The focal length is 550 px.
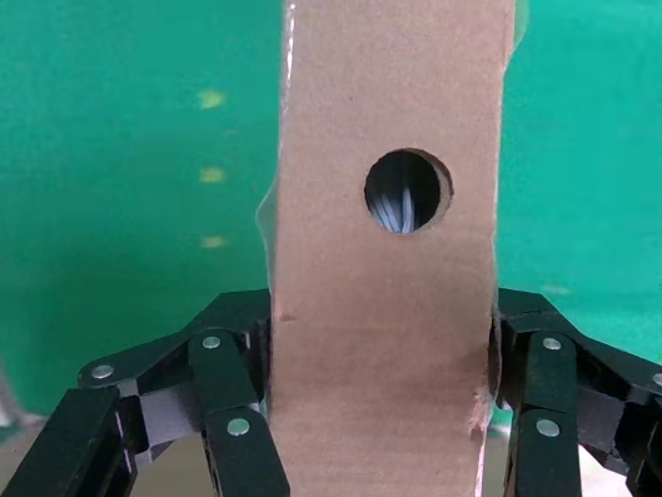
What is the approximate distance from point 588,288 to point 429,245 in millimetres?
418

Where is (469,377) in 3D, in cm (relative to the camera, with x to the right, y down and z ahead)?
(3.2, 3.0, 12.4)

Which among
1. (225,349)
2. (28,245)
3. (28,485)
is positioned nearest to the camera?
(28,485)

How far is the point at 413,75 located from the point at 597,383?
0.255ft

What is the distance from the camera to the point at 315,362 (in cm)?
12.4

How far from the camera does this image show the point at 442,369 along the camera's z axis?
124 millimetres

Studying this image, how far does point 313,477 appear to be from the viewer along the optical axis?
0.125 meters

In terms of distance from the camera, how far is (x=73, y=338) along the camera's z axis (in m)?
0.456

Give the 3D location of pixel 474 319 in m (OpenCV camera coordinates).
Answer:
(0.033, 0.016, 0.124)

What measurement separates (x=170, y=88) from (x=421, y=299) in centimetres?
39.5

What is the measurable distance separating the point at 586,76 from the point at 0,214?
1.691 ft

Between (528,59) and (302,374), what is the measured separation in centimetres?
44.8

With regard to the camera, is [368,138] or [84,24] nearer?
[368,138]

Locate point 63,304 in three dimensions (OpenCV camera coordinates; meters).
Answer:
(-0.220, 0.046, 0.454)

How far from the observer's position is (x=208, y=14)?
462mm

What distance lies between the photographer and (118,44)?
1.499 ft

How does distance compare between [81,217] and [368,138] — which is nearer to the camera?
[368,138]

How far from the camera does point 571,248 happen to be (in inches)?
18.93

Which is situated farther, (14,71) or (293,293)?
(14,71)

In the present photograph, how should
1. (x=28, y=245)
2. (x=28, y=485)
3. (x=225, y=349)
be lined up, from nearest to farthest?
(x=28, y=485), (x=225, y=349), (x=28, y=245)

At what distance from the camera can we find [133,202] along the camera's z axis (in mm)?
456

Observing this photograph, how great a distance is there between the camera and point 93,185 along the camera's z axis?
454 millimetres

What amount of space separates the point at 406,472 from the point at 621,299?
17.20 inches
